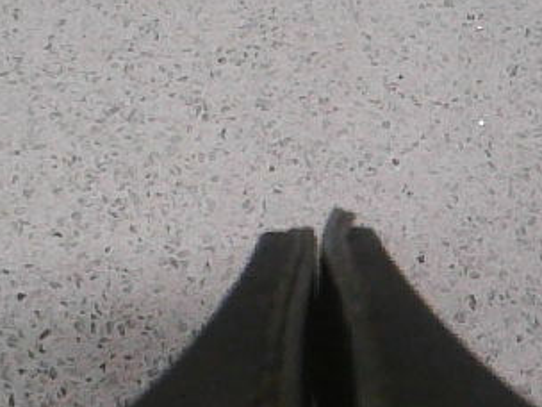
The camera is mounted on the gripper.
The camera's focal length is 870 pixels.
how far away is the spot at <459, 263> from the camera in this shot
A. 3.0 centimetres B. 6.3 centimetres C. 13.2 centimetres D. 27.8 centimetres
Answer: D
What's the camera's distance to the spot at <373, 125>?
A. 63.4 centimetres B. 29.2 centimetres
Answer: B
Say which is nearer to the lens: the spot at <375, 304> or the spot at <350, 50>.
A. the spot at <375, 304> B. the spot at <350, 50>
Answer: A
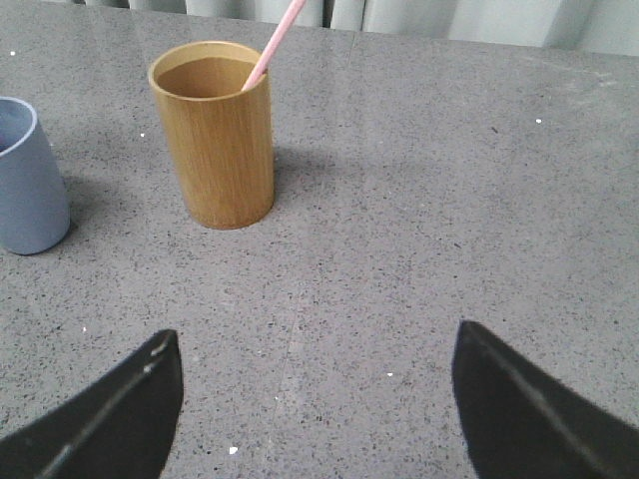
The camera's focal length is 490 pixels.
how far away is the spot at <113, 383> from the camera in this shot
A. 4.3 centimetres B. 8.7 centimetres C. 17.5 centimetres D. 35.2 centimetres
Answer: B
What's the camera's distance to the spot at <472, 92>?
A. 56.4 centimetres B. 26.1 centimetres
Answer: A
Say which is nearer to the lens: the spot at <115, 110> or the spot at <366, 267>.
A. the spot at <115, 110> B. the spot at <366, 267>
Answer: B
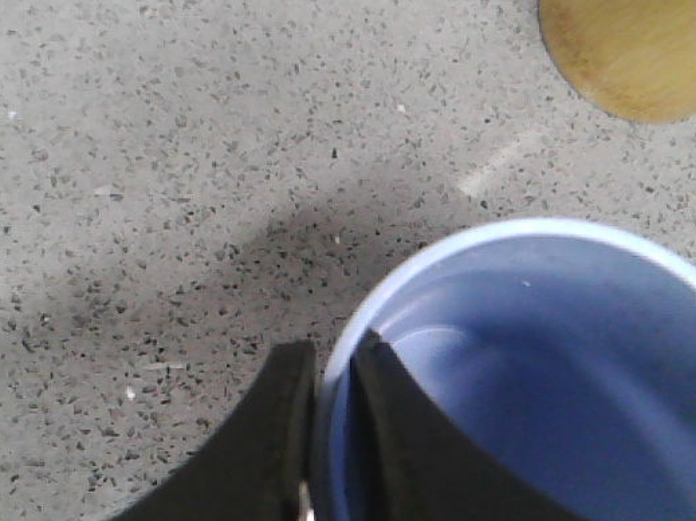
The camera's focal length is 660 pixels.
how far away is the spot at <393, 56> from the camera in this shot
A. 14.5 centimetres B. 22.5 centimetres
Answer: B
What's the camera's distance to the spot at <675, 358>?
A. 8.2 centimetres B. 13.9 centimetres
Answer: B
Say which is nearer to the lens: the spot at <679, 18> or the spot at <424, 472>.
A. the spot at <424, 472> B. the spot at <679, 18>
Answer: A
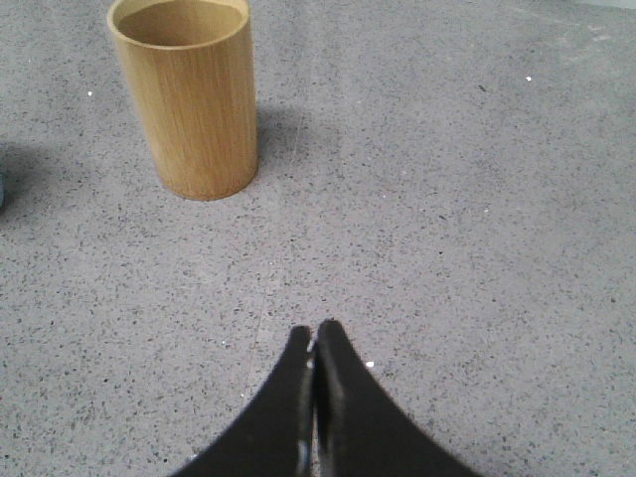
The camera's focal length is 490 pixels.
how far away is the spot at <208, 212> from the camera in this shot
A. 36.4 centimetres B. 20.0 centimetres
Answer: A
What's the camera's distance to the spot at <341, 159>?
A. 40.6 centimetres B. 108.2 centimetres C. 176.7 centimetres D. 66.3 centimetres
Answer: A
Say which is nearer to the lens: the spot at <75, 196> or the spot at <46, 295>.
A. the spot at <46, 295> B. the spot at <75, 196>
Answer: A
